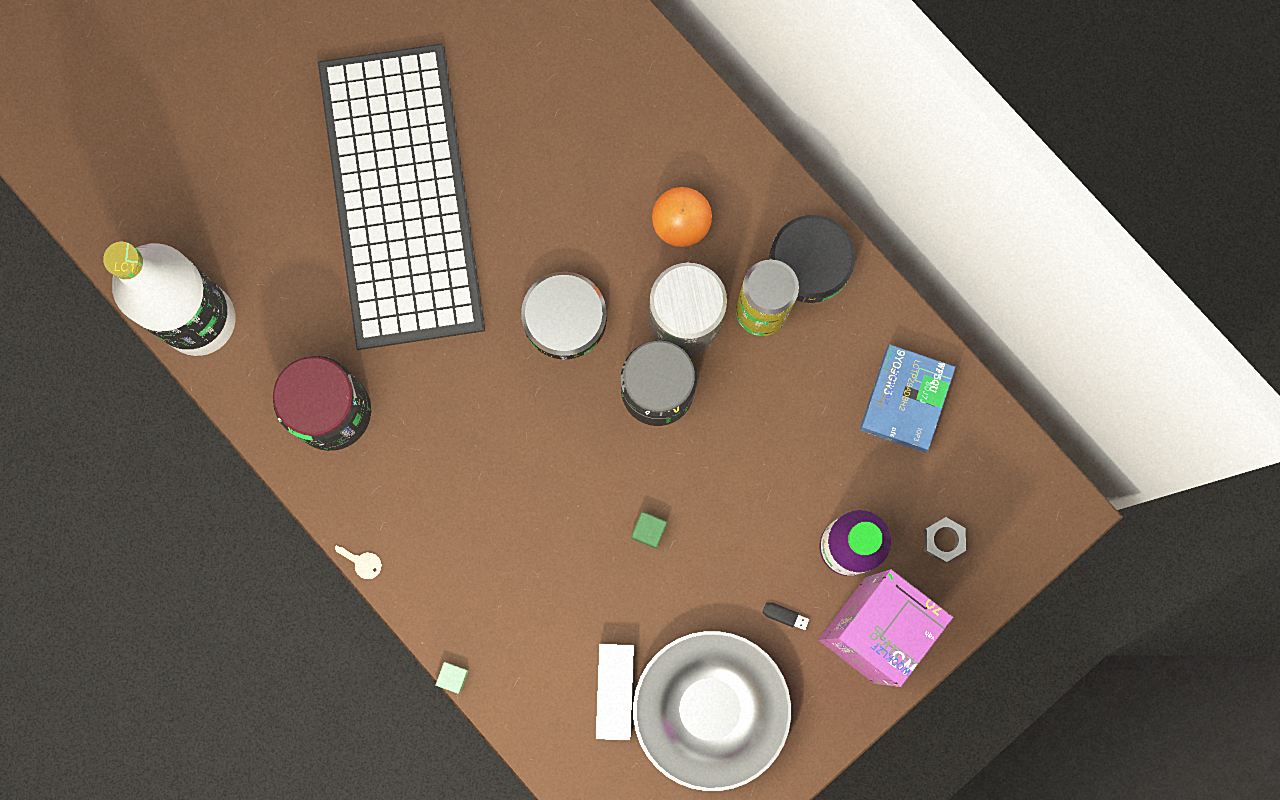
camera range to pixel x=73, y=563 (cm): 258
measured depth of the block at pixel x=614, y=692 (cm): 188
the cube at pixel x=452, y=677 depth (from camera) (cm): 190
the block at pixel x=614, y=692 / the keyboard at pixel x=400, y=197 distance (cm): 54
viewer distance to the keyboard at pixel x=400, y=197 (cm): 197
